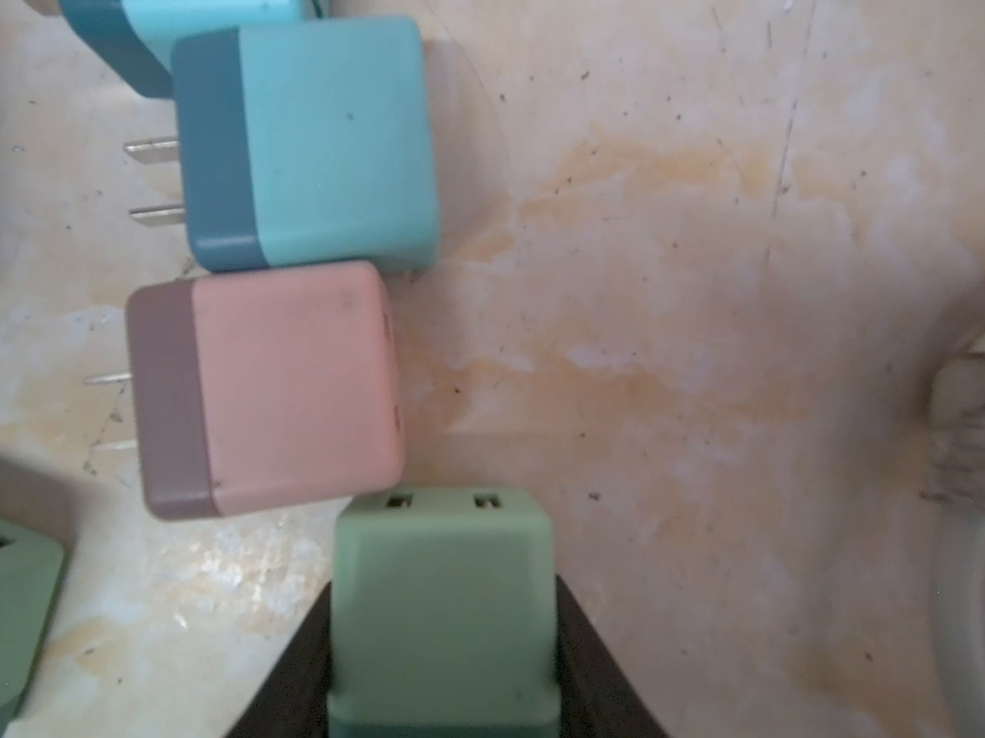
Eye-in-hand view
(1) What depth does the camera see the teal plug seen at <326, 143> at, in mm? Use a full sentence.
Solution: The estimated depth of the teal plug seen at <326, 143> from the camera is 76 millimetres.
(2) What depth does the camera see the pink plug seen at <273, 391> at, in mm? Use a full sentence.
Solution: The estimated depth of the pink plug seen at <273, 391> from the camera is 75 millimetres.
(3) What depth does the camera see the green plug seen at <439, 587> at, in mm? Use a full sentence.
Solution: The estimated depth of the green plug seen at <439, 587> from the camera is 72 millimetres.
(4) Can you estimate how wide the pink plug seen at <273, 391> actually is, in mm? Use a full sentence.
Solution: The span of the pink plug seen at <273, 391> from edge to edge is 47 millimetres.
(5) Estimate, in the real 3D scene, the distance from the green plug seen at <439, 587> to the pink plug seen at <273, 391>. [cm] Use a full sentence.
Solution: The green plug seen at <439, 587> and the pink plug seen at <273, 391> are 4.3 centimetres apart.
